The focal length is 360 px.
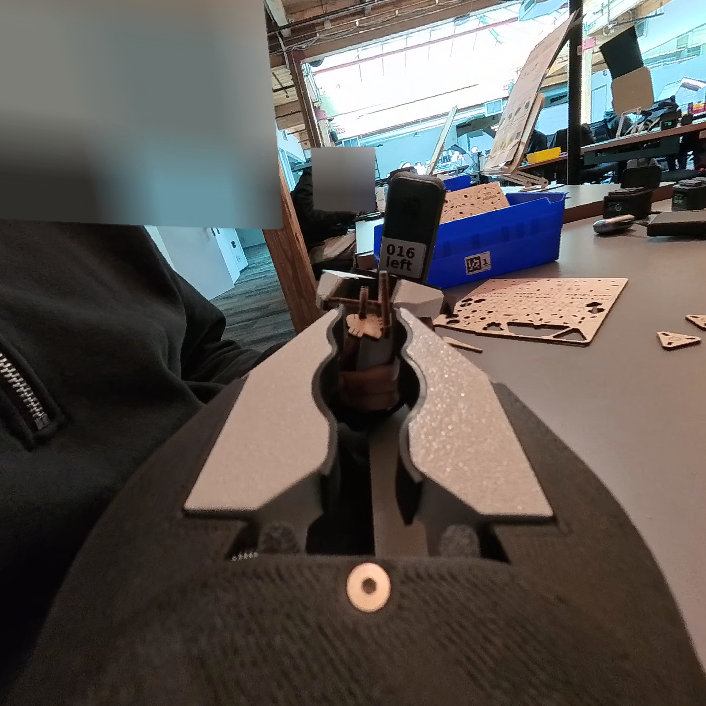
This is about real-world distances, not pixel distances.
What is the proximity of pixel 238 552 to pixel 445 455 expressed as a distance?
4.2 centimetres

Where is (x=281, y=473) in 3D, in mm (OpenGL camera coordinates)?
(-13, -23, -71)

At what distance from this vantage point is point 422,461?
7.3 cm

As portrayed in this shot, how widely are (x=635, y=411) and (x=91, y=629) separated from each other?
0.961 ft

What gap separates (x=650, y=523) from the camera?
168 millimetres

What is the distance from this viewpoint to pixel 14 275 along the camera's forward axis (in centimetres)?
18.0

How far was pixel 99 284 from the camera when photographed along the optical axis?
224 mm

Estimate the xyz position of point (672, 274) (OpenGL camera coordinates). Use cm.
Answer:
(38.9, 9.6, -40.7)

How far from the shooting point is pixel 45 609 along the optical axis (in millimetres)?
139

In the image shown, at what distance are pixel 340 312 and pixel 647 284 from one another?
45.1 cm

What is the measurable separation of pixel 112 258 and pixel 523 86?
5.040 ft

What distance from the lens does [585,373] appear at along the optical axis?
0.935 ft

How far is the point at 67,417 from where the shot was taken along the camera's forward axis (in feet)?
0.569

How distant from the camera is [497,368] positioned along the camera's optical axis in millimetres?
325

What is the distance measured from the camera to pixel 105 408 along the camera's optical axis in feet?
0.628

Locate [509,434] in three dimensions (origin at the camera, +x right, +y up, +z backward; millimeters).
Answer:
(35, -18, -77)

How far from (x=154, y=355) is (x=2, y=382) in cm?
7.9

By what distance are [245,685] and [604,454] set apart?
0.776ft
